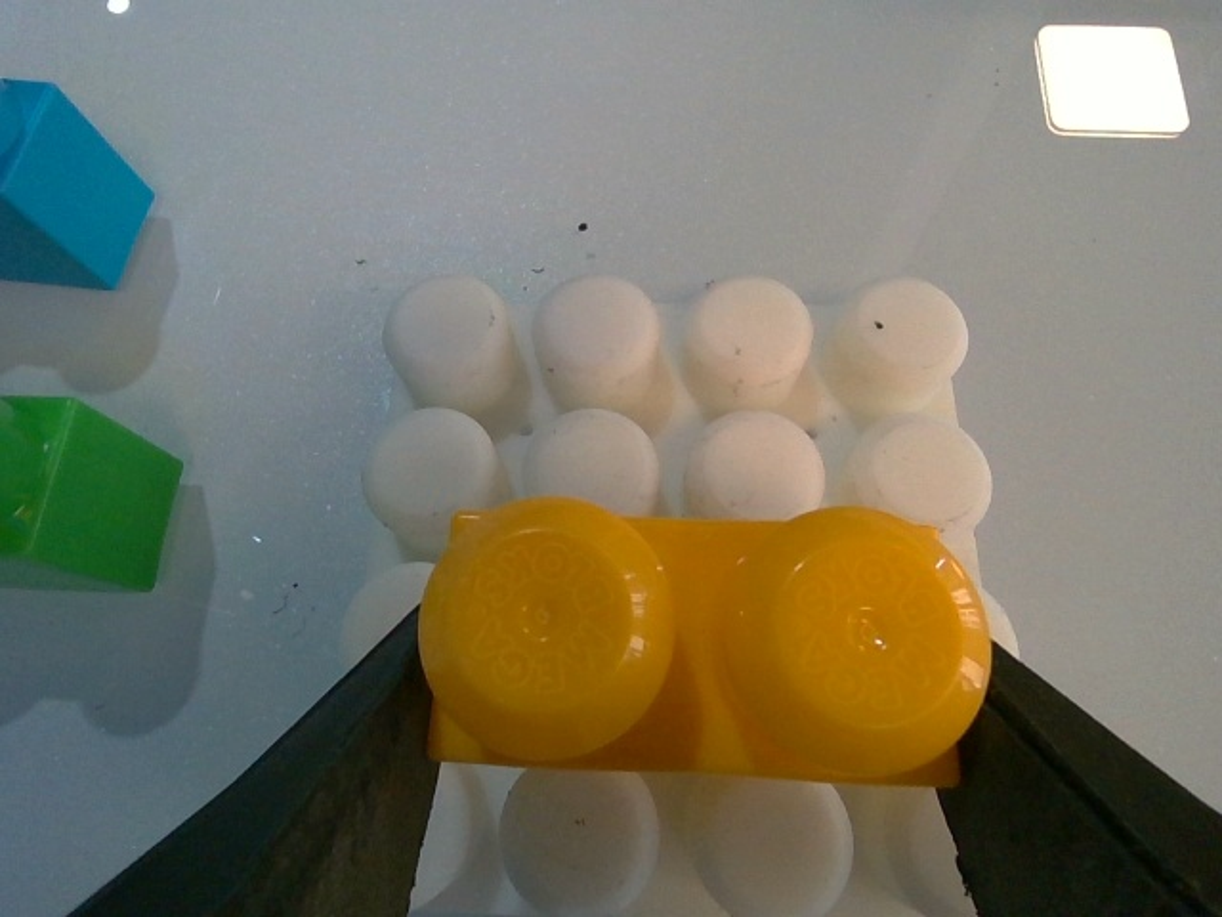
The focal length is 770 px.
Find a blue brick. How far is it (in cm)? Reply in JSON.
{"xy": [67, 182], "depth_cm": 17.6}
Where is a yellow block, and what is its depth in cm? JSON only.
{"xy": [697, 640], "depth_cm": 8.4}
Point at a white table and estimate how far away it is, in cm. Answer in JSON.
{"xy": [631, 134], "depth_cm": 20.9}
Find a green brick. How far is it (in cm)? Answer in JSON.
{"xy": [77, 493], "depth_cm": 14.1}
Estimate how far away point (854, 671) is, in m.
0.070
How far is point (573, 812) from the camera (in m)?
0.122
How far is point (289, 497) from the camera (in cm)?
17.5
